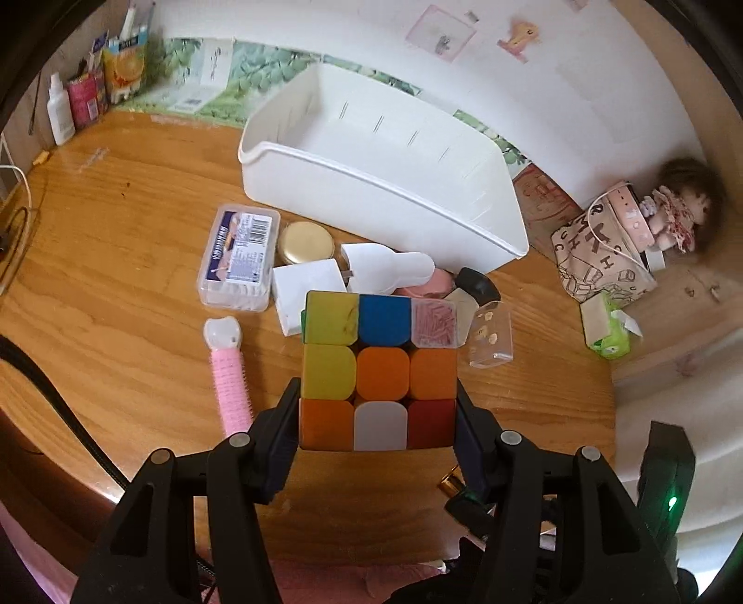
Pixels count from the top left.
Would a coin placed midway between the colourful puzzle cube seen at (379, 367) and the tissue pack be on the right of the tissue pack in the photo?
no

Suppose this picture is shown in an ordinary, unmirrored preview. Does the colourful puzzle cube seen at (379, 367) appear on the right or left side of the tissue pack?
left

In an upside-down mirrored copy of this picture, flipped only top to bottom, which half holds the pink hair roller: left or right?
left

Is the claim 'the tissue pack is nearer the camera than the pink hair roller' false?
yes

